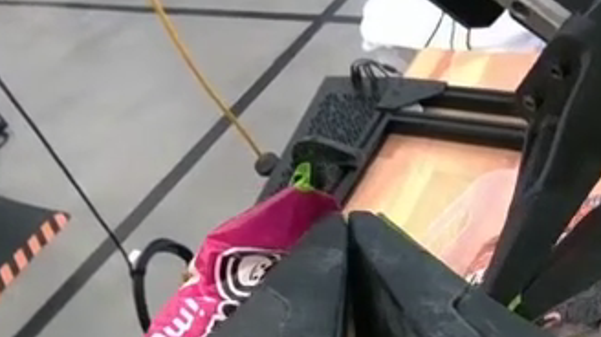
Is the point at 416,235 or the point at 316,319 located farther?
the point at 416,235

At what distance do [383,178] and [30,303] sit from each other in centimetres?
151.9

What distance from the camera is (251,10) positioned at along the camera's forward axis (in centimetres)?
295.1

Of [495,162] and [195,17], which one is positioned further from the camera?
[195,17]

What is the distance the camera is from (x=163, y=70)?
105.48 inches

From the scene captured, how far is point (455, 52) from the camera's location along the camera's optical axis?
742 mm

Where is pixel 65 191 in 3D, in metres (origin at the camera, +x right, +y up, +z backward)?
(-0.854, -0.082, -2.149)

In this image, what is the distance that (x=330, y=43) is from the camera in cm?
254.3

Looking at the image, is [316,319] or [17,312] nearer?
[316,319]

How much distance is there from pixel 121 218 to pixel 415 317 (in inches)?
78.59

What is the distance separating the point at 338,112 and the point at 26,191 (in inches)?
59.90

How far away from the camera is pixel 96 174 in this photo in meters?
2.17

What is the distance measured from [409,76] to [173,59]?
2.18 metres

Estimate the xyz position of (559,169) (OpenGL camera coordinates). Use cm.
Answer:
(6.5, 0.0, -15.0)

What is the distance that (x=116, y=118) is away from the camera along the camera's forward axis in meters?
2.45

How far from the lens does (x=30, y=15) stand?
3576 mm

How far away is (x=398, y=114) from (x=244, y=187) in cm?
135.3

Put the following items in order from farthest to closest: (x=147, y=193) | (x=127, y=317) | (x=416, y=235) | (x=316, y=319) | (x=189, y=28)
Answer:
(x=189, y=28), (x=147, y=193), (x=127, y=317), (x=416, y=235), (x=316, y=319)

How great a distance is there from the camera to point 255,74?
248.5 centimetres

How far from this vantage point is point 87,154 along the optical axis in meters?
2.29

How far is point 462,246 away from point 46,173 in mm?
2073

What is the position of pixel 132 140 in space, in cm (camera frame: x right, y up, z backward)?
(-65.3, 11.2, -230.4)

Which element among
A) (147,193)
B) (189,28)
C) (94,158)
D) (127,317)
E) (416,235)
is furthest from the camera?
(189,28)
